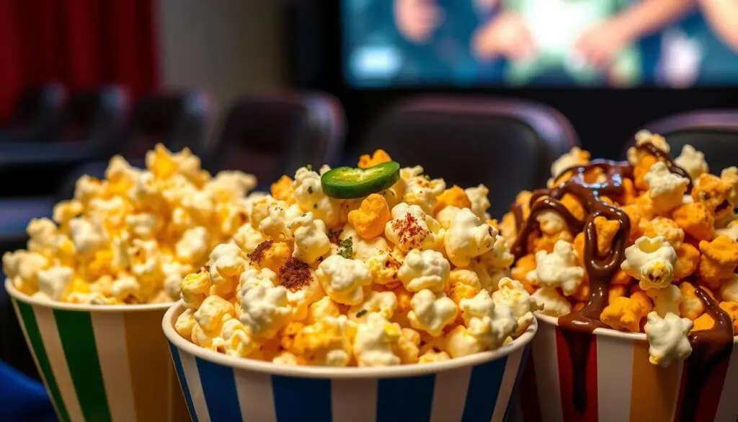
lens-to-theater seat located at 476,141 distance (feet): 10.0
